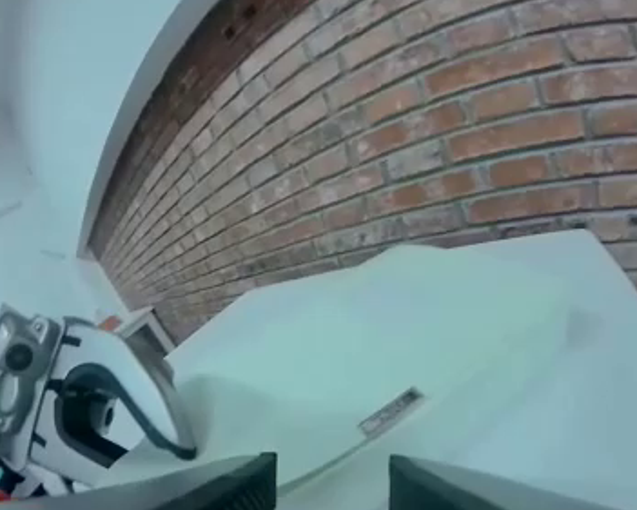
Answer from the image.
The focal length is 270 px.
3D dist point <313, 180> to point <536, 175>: 46.1 centimeters
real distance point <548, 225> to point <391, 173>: 31.7 centimeters
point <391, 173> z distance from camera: 55.9 centimeters
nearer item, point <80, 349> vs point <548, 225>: Point <80, 349>
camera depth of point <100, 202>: 136.4 centimeters
